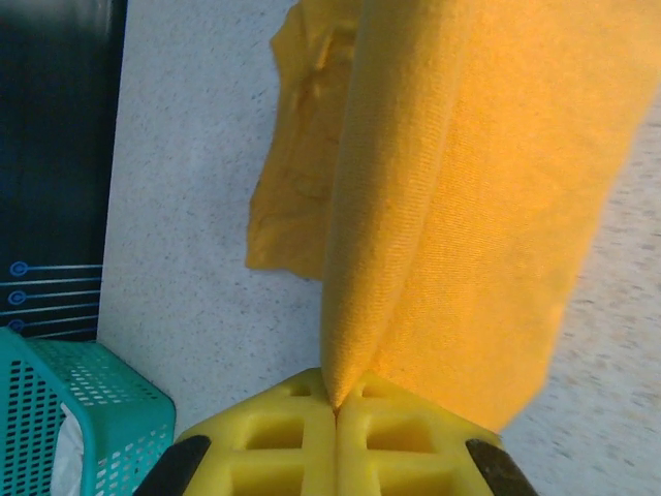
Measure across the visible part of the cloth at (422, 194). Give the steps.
Physical size: about 24.3 cm
Edge pixels: (263, 173), (598, 218)
Apparent size = sqrt((598 - 263)^2 + (218 - 173)^2) = 338 px
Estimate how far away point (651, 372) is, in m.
0.194
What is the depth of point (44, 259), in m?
0.504
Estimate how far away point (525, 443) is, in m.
0.227
